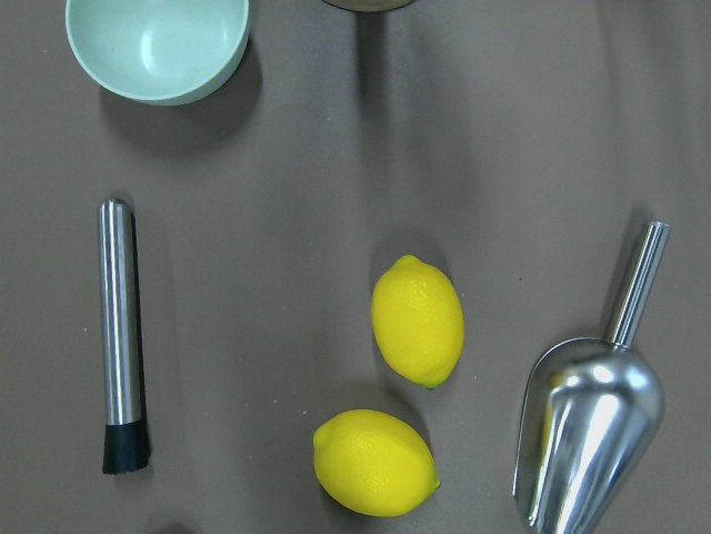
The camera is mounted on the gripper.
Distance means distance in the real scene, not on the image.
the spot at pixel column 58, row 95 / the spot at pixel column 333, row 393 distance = 33.4 cm.
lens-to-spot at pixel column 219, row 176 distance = 41.4 cm.
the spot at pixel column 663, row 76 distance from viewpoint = 40.3 cm.
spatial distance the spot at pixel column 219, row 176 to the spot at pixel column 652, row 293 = 35.0 cm.
